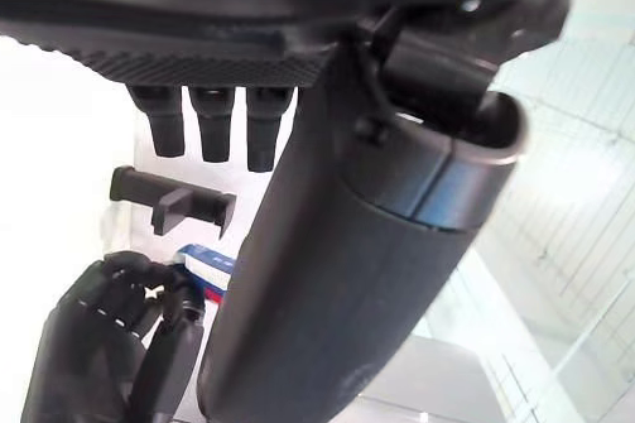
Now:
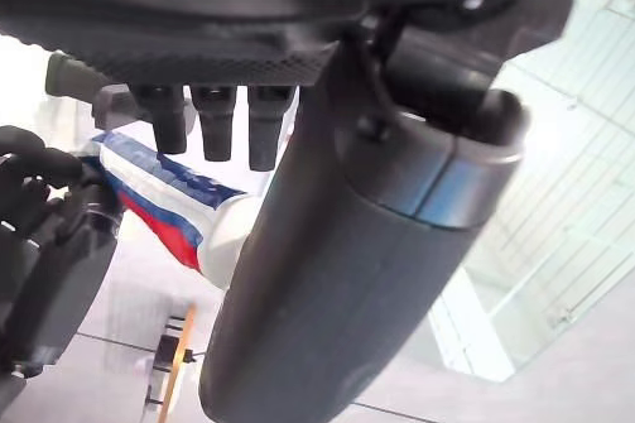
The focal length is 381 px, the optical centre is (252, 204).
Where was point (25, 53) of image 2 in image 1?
on the gripper
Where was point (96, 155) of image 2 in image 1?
moved
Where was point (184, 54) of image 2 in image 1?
on the gripper
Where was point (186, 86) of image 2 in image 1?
on the gripper
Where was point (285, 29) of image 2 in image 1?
on the gripper
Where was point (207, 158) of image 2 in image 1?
on the gripper
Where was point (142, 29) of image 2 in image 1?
on the gripper
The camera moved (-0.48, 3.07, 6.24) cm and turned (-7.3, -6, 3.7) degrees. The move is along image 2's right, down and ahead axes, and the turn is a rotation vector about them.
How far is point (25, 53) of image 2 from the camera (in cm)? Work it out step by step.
Match in image 1: it moves with the camera, so can't triangulate
Depth ≈ 4.9 cm
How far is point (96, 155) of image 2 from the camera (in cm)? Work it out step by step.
Match in image 1: it moved, so can't triangulate
Depth ≈ 5.2 cm
